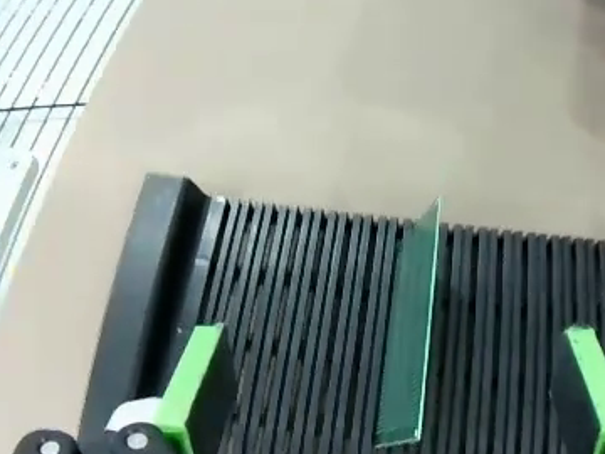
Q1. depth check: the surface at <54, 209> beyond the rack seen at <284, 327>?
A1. Yes

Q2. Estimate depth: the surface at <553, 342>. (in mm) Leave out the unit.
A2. 332

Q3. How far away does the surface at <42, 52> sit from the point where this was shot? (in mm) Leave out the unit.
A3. 683

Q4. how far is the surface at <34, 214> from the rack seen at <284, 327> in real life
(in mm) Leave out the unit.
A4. 356

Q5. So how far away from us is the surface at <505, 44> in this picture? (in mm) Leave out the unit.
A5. 448

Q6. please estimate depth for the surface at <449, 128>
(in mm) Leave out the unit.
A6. 420

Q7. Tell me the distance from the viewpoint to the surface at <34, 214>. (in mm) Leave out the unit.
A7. 581

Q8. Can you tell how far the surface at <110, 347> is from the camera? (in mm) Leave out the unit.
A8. 330

